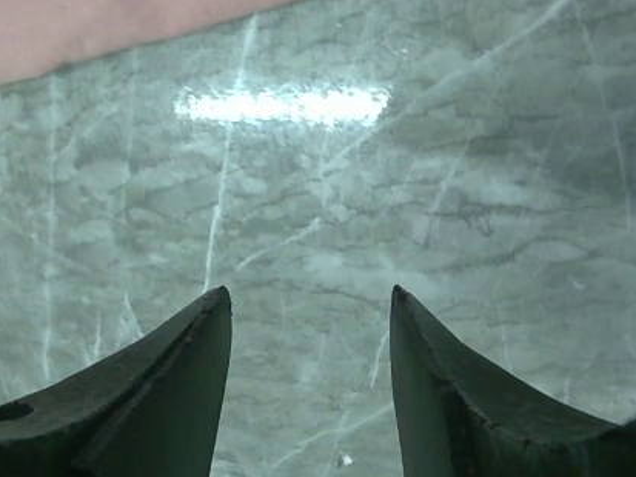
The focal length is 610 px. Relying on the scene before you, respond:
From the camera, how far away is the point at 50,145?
24.5cm

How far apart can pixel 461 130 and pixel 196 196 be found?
0.338ft

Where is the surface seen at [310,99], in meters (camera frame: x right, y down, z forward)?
(-0.002, -0.044, 0.191)

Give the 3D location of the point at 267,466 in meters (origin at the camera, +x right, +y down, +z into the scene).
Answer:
(-0.025, 0.111, 0.296)

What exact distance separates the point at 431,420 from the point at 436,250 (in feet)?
0.39

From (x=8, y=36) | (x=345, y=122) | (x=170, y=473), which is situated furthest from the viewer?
(x=8, y=36)

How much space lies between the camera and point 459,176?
0.607ft

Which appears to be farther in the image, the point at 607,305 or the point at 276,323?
the point at 276,323

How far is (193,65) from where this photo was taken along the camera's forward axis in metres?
0.20

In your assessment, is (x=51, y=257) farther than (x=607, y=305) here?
Yes

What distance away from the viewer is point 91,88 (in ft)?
0.73

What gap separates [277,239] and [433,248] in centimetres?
5.8

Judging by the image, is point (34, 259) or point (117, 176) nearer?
point (117, 176)

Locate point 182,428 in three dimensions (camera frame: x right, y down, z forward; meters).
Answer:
(-0.023, 0.033, 0.104)

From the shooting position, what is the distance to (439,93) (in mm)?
175

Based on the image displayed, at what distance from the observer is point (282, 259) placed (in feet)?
0.75

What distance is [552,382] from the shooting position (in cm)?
20.9

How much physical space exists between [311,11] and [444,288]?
0.329ft

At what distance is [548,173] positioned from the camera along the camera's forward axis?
17.4cm

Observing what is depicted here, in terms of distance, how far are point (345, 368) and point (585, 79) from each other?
14.1cm

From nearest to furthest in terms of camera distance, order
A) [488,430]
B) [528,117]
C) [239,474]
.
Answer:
[488,430], [528,117], [239,474]

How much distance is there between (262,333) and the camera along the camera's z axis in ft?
0.82

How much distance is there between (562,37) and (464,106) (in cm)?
3.2
